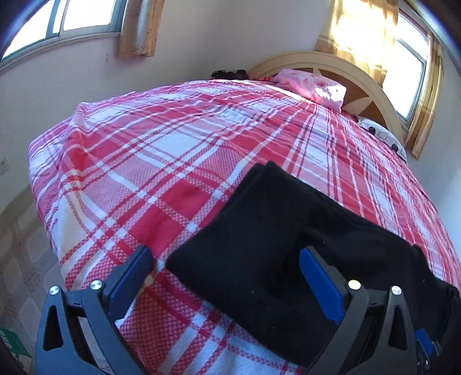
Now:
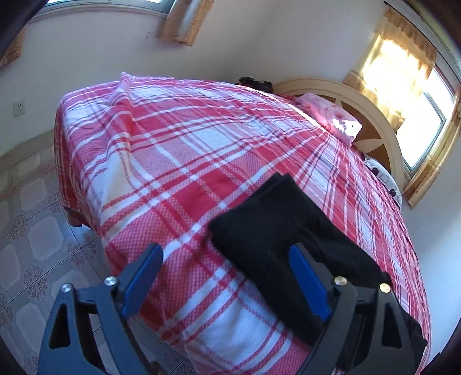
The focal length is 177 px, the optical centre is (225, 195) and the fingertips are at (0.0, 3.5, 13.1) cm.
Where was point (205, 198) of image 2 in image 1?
[167, 224]
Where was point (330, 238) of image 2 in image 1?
[343, 230]
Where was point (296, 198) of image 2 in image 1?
[290, 190]
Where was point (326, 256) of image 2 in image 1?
[340, 256]
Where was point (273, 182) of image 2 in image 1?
[252, 178]
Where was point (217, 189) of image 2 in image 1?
[183, 207]
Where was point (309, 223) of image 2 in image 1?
[313, 219]
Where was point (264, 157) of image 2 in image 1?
[242, 147]
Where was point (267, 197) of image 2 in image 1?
[250, 199]
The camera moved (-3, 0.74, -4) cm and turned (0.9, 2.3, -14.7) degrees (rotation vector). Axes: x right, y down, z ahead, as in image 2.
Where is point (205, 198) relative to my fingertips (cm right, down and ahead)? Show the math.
In image 1: (167, 224)
Lens distortion: small
Corrected for the turn = (167, 224) rotated by (-0.9, -2.3, 14.7) degrees = (153, 210)
Parallax in x = 153 − 205 = -52 px
Pixels from centre = 153 − 225 = -72 px
Depth = (focal length × move right − pixels from centre × move ahead) ÷ parallax = (177 × (-3) − (-72) × (-4)) ÷ (-52) = (-531 − 288) ÷ (-52) = -819 ÷ (-52) = 15.8 cm
Right of the camera = (x − centre x) × depth ÷ focal length = (205 − 225) × 15.8 ÷ 177 = -1.8 cm
Down from the camera = (y − centre y) × depth ÷ focal length = (198 − 195) × 15.8 ÷ 177 = 0.3 cm
Offset = (right, down, depth) − fingertips = (-1.8, 0.3, 15.8) − (0.0, 3.5, 13.1) = (-1.8, -3.2, 2.7) cm
Between the fingers? no
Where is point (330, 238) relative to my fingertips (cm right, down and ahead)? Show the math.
In image 1: (343, 230)
Lens distortion: too large to triangulate
Depth ≈ 16.4 cm
Right of the camera ≈ 11.4 cm
Down from the camera ≈ 4.6 cm
Offset = (right, down, depth) − fingertips = (11.4, 4.6, 16.4) − (0.0, 3.5, 13.1) = (11.4, 1.1, 3.3) cm
Between the fingers? no
